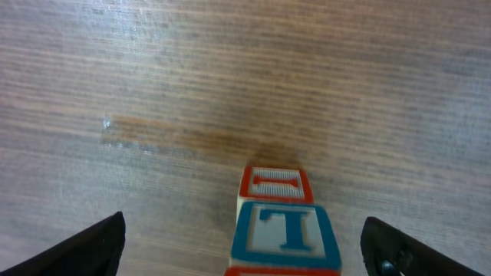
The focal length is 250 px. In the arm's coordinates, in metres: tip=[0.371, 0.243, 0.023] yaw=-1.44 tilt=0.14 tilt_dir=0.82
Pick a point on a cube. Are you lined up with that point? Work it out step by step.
Cube: at (284, 238)
Spot straight below the gripper: (249, 184)
Gap right in the image ≈ 0.014 m
Gap up in the image ≈ 0.010 m (measured parallel to the ground, though from here the point appears below the landing spot)
Image right, in the arm's axes = (cos(yaw), sin(yaw)) = (cos(-1.44), sin(-1.44)) = (0.130, -0.991)
Image up, in the arm's axes = (-sin(yaw), cos(yaw)) = (0.991, 0.130)
Move = gap right × image right + gap up × image up = 0.014 × (0.130, -0.991) + 0.010 × (0.991, 0.130) = (0.012, -0.013) m
New position = tip + move = (0.371, 0.243) + (0.012, -0.013) = (0.383, 0.230) m
Distance to move = √(0.012² + (-0.013)²) = 0.018 m
Lined up (within 0.02 m)? 0.018 < 0.02, so yes
